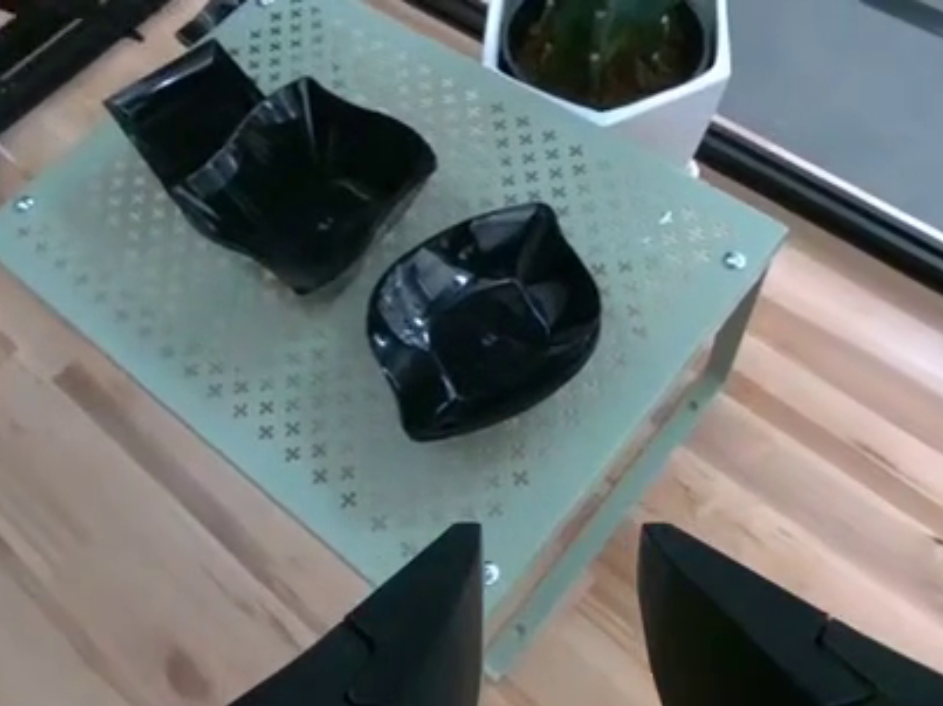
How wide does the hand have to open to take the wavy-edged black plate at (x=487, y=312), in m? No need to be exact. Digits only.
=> 0.09
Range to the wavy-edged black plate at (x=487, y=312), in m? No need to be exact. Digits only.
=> 0.30
